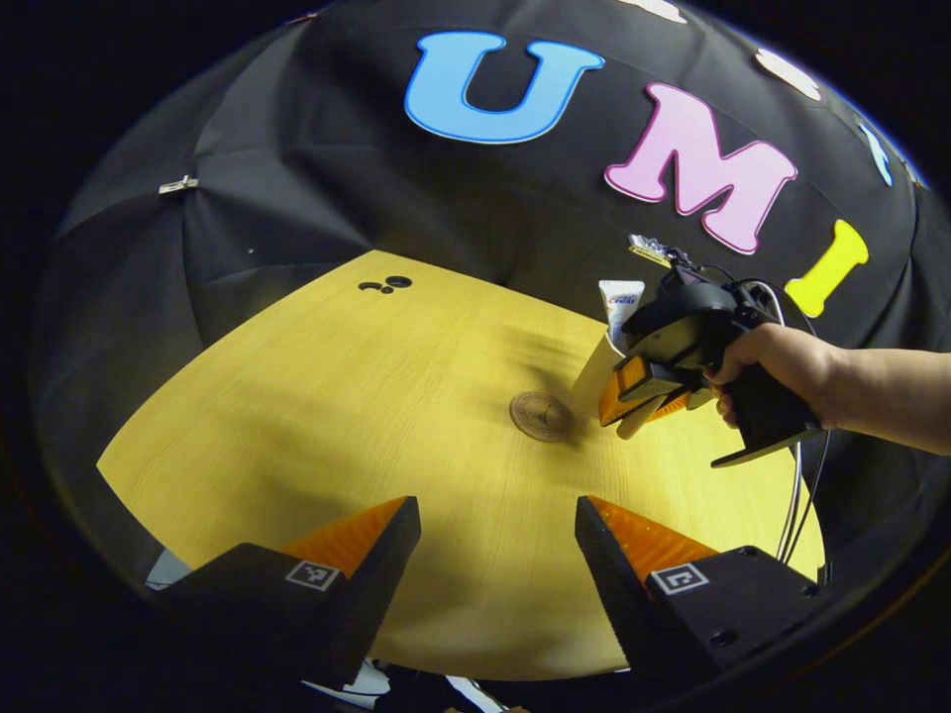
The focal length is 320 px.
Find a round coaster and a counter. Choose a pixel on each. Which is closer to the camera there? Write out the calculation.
Round coaster: pixel (541, 415), depth ≈ 39.3 cm
Counter: pixel (346, 395), depth ≈ 32.0 cm
Comparison: 32.0 < 39.3
Closer to the camera: counter
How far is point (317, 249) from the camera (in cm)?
58.4
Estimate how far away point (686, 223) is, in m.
0.472
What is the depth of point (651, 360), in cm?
23.9
